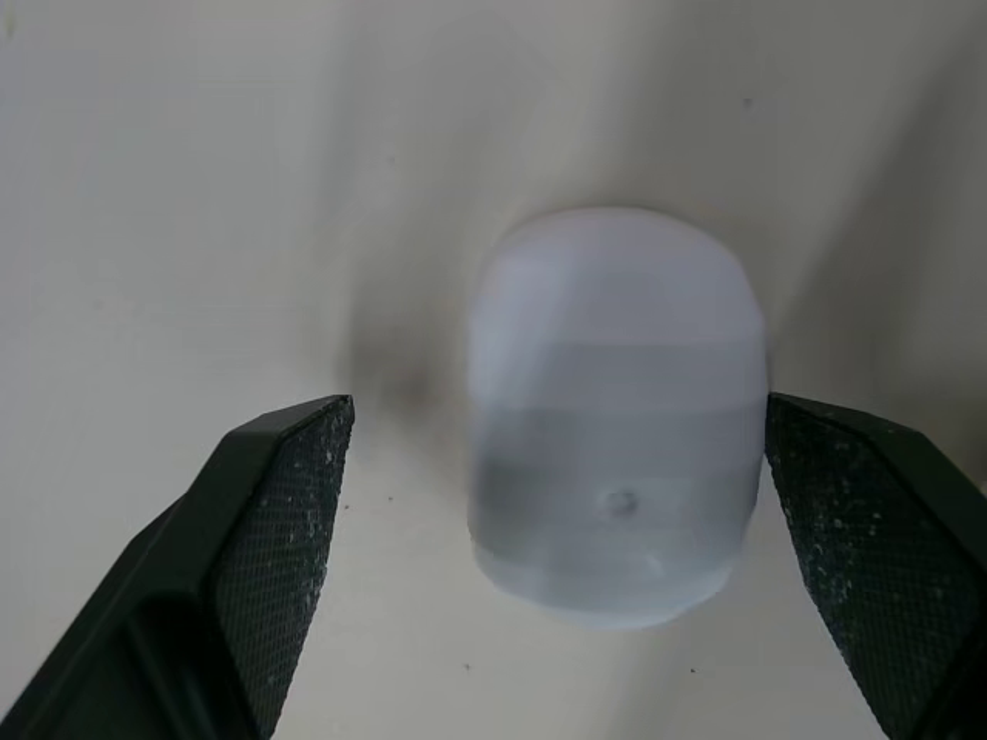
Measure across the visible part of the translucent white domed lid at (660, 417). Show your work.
Physical size ~ 4.4 cm
Opposite edges: (472, 417), (765, 417)
Apparent size = 765 - 472 = 293 px
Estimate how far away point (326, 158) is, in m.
0.096
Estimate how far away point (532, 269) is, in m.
0.083
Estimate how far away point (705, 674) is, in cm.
11.2
